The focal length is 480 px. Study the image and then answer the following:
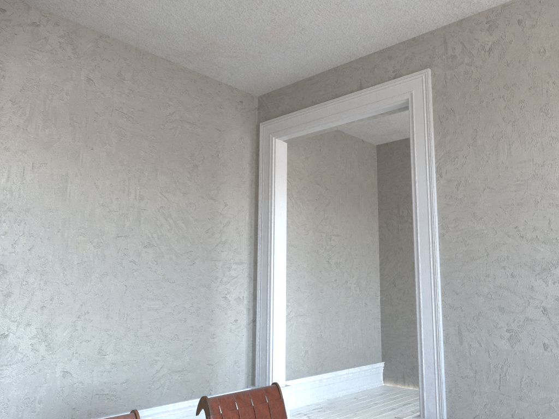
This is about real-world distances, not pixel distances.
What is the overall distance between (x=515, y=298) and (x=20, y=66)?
381cm

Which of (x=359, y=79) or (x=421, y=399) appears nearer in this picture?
(x=421, y=399)

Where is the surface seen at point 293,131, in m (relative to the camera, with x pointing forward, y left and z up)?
(4.79, 0.07, 0.78)

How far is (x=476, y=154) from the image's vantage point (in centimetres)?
353

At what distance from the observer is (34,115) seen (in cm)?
350

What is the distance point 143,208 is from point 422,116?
2.41 m

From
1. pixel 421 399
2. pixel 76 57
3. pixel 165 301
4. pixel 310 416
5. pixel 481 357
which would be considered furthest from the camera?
pixel 310 416

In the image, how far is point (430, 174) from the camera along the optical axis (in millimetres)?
3722

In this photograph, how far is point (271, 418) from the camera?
2536mm

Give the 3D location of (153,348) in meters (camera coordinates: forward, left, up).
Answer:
(4.00, 1.22, -1.15)

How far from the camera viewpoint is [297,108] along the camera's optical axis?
15.8ft

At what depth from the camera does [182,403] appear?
410cm

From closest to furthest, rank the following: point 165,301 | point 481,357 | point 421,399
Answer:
1. point 481,357
2. point 421,399
3. point 165,301

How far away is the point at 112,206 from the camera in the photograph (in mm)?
3867

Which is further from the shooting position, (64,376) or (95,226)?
(95,226)

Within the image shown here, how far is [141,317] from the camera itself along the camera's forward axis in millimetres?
3948

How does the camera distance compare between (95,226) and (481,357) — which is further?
(95,226)

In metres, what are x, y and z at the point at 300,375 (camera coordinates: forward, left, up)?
(5.28, 0.00, -1.81)

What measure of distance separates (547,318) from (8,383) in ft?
11.6

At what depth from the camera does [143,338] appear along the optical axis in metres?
3.94

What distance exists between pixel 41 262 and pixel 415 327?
4476 mm

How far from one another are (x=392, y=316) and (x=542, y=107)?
3848 millimetres

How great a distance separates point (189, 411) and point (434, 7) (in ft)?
12.6
